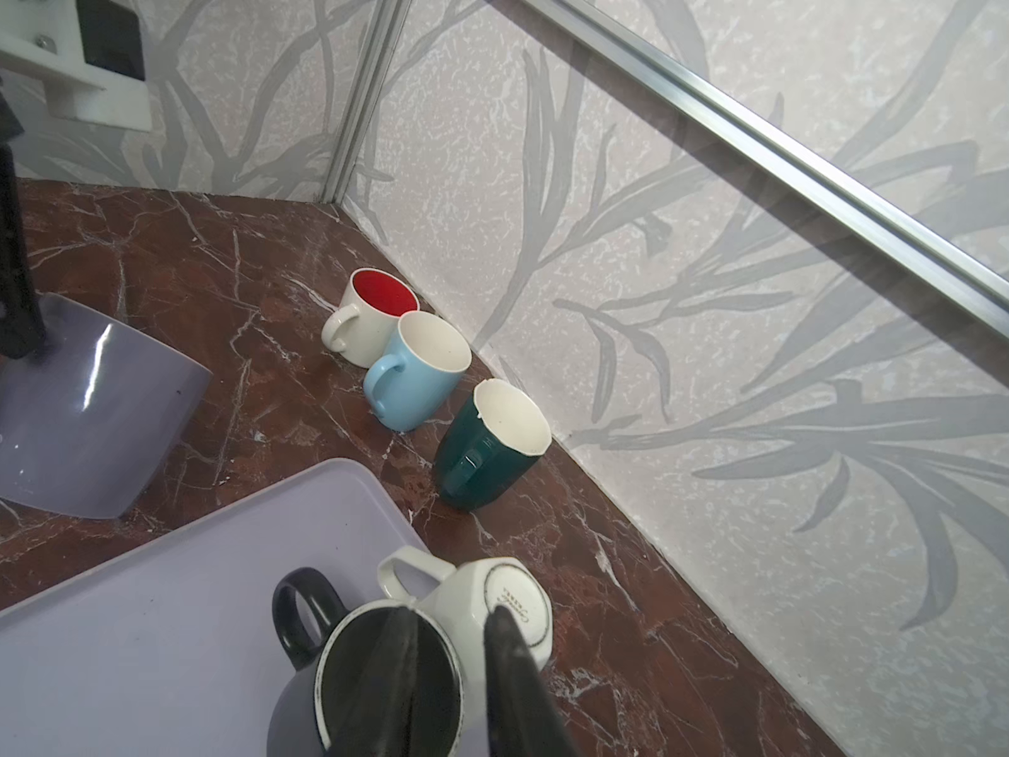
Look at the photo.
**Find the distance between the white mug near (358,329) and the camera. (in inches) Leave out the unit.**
18.5

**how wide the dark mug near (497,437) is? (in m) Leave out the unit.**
0.077

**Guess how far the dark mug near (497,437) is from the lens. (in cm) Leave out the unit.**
36.0

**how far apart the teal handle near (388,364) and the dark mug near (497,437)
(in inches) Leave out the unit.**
4.5

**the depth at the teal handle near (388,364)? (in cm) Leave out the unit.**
38.5

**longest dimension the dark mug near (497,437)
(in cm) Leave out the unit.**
12.6

